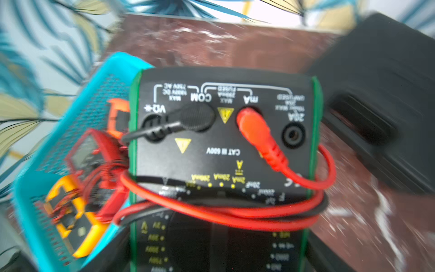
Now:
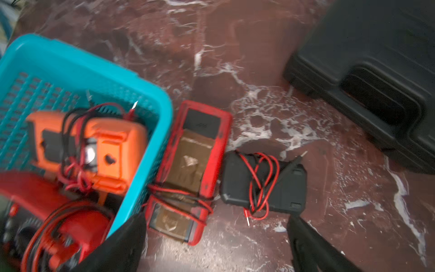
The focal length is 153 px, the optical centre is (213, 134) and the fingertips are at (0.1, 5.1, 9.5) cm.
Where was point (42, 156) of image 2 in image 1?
[112, 126]
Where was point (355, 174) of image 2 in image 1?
[341, 185]
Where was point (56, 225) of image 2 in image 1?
[110, 168]
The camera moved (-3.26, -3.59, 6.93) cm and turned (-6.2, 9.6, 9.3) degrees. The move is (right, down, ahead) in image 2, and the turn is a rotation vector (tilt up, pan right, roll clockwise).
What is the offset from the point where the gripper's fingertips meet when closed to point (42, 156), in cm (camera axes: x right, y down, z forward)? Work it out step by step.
Same point in image 1: (112, 126)
Lens distortion: small, but non-square pixels can throw off triangulation
Estimated depth ≈ 20.4 cm
Right of the camera ≈ -22.9 cm
Down from the camera ≈ 2.8 cm
From the fingertips = (right, down, depth) - fingertips = (-22.9, 2.8, 20.4) - (0.1, 5.1, 9.5) = (-23.0, -2.3, 10.9) cm
If I closed now, would that point be between the fingertips? no
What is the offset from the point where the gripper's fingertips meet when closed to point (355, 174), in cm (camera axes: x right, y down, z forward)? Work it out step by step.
Same point in image 1: (341, 185)
Lens distortion: small
With the camera's turn undone = (341, 185) rotated by (6.2, -9.6, -9.3) degrees = (305, 146)
Disparity in x = 305 - 355 = -50 px
Pixels from centre = 305 - 213 = 92 px
Depth = (focal length · move right - pixels from centre · move ahead) / disparity = (153 · (-3.26) - 92 · 6.93) / (-50) = (-498.78 - 637.56) / (-50) = -1136.34 / (-50) = 22.7 cm
Right of the camera ≈ 21.2 cm
Down from the camera ≈ 5.7 cm
From the fingertips = (right, down, depth) - fingertips = (21.2, 5.7, 22.7) - (0.1, 5.1, 9.5) = (21.1, 0.6, 13.2) cm
If I closed now, would that point be between the fingertips? no
